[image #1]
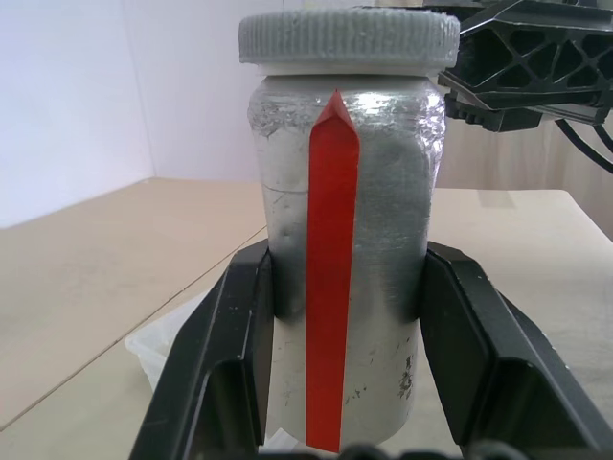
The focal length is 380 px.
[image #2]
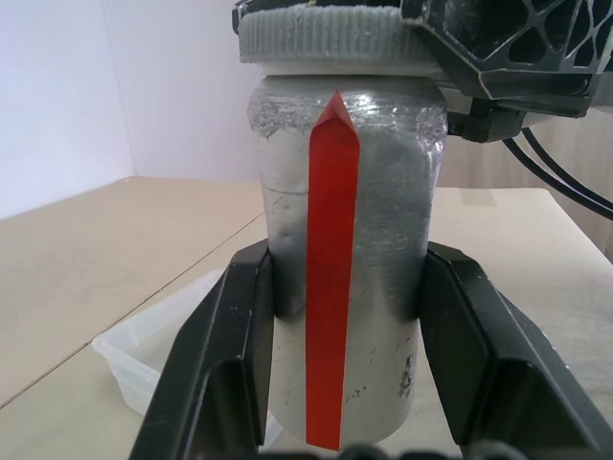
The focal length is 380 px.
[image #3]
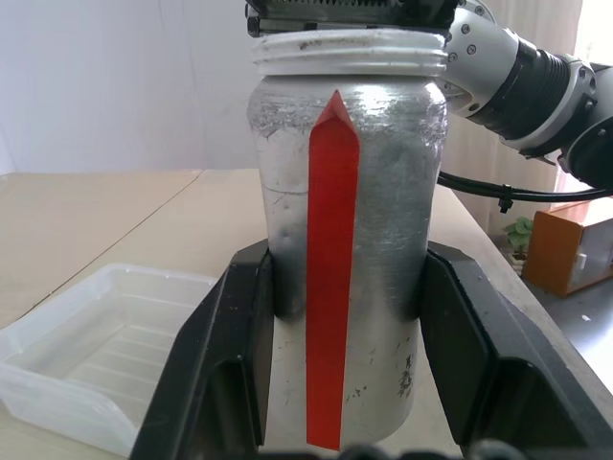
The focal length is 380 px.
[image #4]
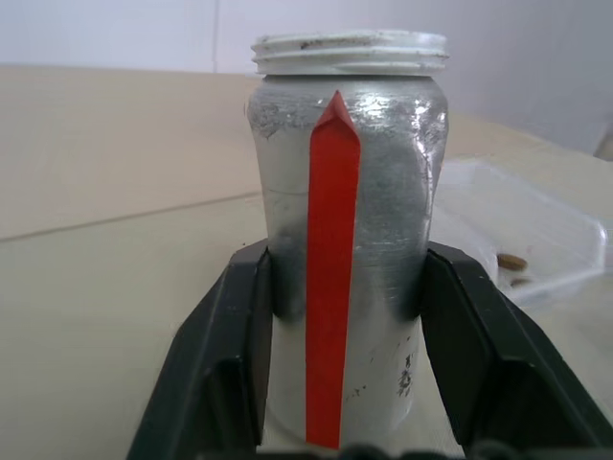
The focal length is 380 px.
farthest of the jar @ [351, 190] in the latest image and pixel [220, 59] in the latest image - pixel [220, 59] in the latest image
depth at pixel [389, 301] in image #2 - 0.082 meters
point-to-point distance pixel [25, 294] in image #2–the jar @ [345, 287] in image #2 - 0.389 meters
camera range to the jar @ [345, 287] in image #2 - 0.079 meters
